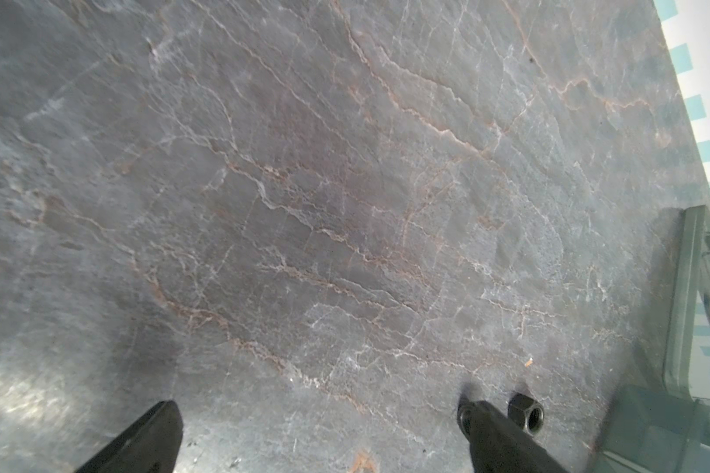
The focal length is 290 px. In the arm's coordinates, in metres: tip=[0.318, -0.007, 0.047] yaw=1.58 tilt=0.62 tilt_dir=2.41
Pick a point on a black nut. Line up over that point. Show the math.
Black nut: pixel (524, 408)
Where the gripper would land: (279, 374)
Gap right in the image ≈ 0.161 m
Gap up in the image ≈ -0.045 m
Image right, in the arm's axes = (cos(yaw), sin(yaw)) = (cos(1.58), sin(1.58)) = (-0.009, 1.000)
Image up, in the arm's axes = (-sin(yaw), cos(yaw)) = (-1.000, -0.009)
Move = gap right × image right + gap up × image up = 0.161 × (-0.009, 1.000) + (-0.045) × (-1.000, -0.009) = (0.044, 0.161) m
Goal = tip + move = (0.318, -0.007) + (0.044, 0.161) = (0.362, 0.154) m
Length of the move = √(0.044² + 0.161²) = 0.167 m
Already lined up (within 0.02 m)? 0.167 ≥ 0.02, so no
